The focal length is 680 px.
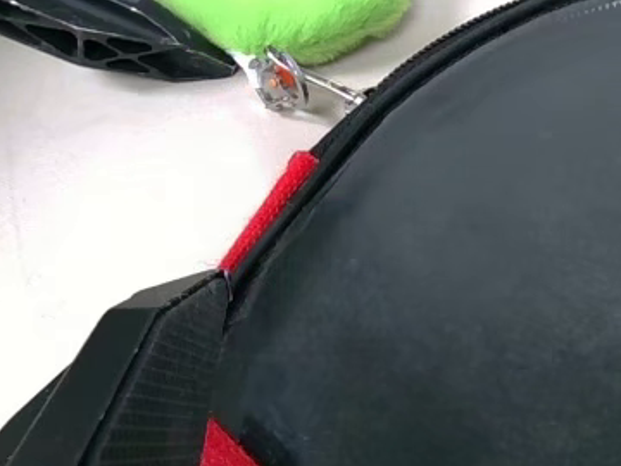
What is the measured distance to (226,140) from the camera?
0.617 ft

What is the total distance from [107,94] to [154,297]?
13.7 centimetres

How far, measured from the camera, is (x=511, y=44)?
145mm

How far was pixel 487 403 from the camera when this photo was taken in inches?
4.36

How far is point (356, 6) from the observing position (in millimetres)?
170

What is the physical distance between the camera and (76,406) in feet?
0.220

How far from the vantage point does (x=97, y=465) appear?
6.3 centimetres

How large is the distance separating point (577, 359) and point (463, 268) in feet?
0.085

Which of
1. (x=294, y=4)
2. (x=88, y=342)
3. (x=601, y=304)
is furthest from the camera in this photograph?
(x=294, y=4)

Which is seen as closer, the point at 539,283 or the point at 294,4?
the point at 539,283

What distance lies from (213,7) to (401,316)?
4.02 inches

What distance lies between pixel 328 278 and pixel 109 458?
6.9 cm

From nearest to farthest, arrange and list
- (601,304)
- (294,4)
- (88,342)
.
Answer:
(88,342) < (601,304) < (294,4)

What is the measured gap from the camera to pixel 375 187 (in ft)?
0.447

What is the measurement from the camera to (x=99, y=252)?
178 millimetres

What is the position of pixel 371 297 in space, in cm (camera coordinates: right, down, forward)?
(1.1, 1.2, 12.5)

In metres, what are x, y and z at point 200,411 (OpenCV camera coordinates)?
(-0.014, 0.024, 0.092)

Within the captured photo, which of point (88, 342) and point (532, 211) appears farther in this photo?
point (532, 211)

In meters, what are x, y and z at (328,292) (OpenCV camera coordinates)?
(0.004, 0.011, 0.127)

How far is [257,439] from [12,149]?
133 mm

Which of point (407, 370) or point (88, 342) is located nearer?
point (88, 342)

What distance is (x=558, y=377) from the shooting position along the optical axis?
0.109 meters

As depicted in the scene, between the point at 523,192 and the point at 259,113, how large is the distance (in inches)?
3.40
